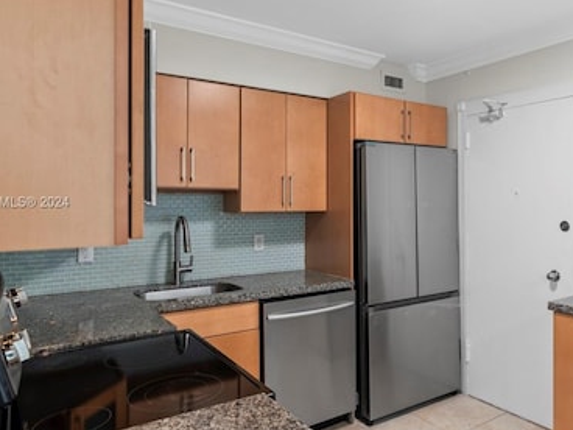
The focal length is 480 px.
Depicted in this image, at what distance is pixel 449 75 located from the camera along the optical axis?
3.49 m

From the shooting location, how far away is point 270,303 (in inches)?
108

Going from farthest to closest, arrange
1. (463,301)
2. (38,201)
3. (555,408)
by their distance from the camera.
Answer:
(463,301) > (555,408) > (38,201)

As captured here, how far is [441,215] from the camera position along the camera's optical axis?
328 cm

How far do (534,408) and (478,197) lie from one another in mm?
1433

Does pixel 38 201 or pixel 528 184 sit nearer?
pixel 38 201

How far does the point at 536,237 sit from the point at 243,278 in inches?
74.9

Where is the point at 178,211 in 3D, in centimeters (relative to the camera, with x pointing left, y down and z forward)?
(64, -3, 311)

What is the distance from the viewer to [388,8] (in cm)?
259

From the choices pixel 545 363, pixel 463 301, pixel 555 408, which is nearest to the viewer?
pixel 555 408

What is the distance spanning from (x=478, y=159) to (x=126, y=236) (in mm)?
2888

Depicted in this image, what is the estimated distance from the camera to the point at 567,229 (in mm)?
2614

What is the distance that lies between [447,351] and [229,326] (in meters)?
1.64

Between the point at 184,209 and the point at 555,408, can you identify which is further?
the point at 184,209

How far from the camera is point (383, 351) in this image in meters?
3.06

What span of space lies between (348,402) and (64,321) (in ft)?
5.59

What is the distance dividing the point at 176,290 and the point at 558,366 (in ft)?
7.04

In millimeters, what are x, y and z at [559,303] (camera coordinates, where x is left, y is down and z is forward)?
(-1366, 444, 2201)

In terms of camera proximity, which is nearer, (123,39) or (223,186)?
(123,39)

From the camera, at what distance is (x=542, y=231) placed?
2.76m

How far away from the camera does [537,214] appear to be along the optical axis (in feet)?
9.15

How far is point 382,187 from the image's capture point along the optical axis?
9.95 feet

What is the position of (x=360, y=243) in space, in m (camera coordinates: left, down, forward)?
(-0.48, 0.18, 3.01)
